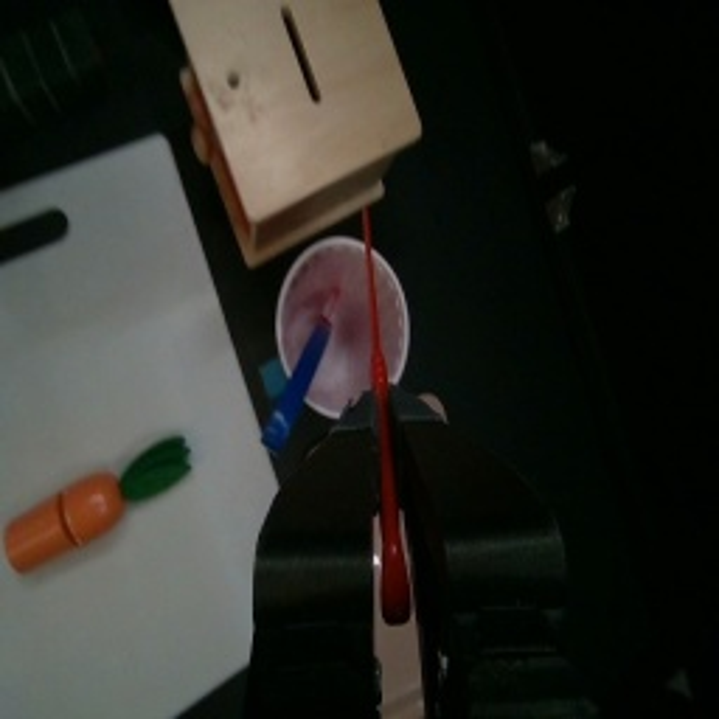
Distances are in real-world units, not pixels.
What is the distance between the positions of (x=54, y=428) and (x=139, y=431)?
64mm

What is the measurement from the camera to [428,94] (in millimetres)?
484

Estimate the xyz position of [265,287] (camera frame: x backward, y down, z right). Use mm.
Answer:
(-419, -49, -92)

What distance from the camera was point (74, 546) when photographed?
334mm

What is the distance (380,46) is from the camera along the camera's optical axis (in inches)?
13.64

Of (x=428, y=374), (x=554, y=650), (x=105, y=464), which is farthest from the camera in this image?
(x=428, y=374)

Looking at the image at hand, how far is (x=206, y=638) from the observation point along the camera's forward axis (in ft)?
1.24

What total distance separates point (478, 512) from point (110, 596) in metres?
0.39

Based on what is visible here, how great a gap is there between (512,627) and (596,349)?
19.19 inches

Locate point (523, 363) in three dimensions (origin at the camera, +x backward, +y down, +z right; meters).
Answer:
(-0.487, 0.005, 0.178)

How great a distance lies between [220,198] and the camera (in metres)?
0.41

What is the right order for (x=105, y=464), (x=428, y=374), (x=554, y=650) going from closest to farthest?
1. (x=554, y=650)
2. (x=105, y=464)
3. (x=428, y=374)

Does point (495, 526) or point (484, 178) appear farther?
point (484, 178)

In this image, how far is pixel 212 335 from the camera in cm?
40.2

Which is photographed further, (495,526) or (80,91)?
(80,91)

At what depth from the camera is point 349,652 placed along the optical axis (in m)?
0.07

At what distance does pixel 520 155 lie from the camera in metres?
0.50

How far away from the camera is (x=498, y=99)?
50.7 centimetres

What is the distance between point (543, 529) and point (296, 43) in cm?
34.5

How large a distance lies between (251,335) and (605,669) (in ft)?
1.53

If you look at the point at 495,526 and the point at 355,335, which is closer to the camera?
the point at 495,526

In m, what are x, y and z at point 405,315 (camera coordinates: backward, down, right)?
(-0.334, -0.023, 0.033)
